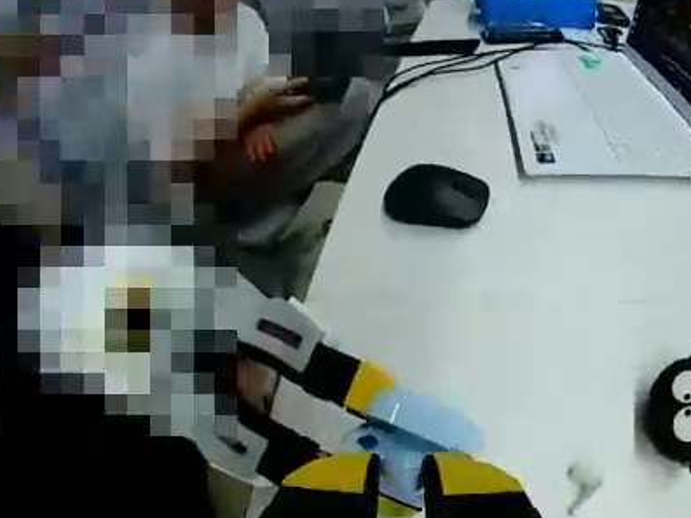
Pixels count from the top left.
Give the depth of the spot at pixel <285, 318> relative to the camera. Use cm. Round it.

17 centimeters.

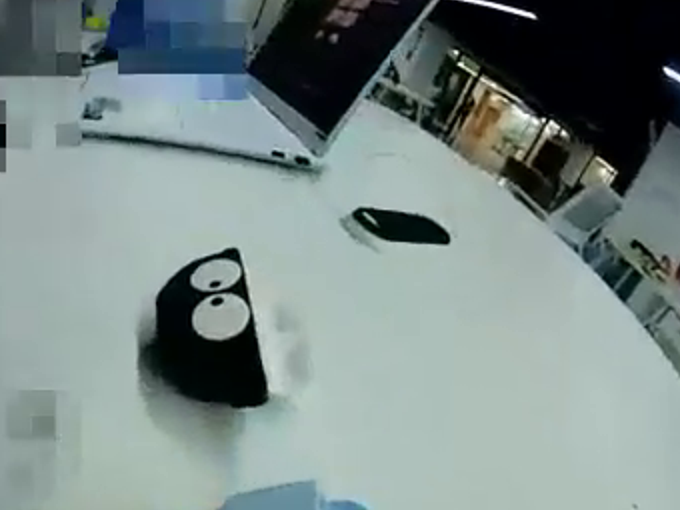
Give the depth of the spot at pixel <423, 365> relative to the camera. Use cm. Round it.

24 centimeters.

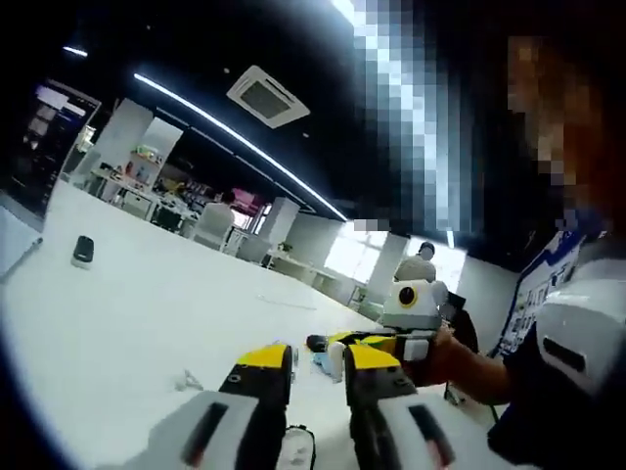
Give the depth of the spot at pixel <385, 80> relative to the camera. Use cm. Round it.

137 centimeters.

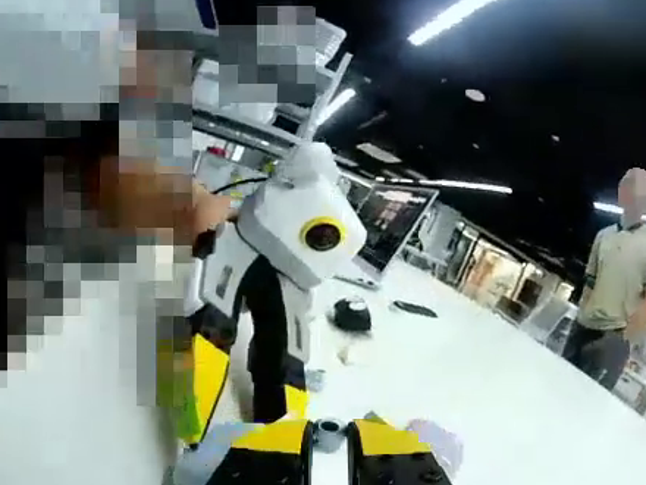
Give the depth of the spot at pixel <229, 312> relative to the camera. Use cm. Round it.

16 centimeters.

